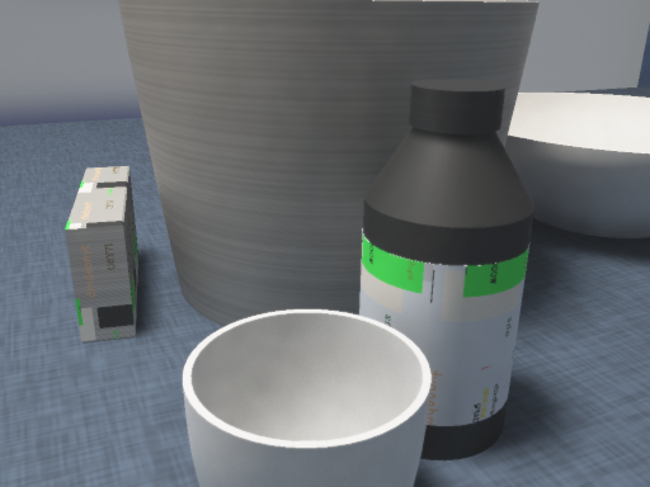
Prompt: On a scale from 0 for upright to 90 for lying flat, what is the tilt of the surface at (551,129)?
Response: 39 degrees

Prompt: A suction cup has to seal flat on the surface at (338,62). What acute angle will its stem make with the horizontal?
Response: 6 degrees

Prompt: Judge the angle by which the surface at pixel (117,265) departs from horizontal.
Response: 90 degrees

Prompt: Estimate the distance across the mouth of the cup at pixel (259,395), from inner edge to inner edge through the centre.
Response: 66 millimetres

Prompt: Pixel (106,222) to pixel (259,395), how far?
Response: 116 millimetres

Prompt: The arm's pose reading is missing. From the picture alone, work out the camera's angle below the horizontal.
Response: 22 degrees

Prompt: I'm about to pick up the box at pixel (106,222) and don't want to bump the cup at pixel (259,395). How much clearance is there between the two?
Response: 102 millimetres

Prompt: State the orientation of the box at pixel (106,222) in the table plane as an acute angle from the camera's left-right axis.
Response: 75 degrees

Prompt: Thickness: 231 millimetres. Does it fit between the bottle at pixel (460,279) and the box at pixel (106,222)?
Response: no

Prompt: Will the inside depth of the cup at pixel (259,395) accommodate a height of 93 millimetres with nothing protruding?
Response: no

